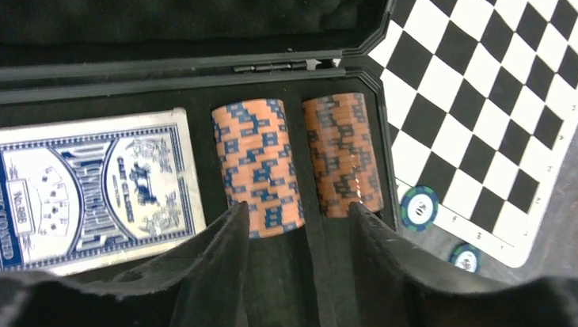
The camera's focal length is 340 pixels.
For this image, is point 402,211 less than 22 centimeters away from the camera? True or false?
false
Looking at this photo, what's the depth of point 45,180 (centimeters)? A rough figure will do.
15 centimeters
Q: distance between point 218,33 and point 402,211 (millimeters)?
201 millimeters
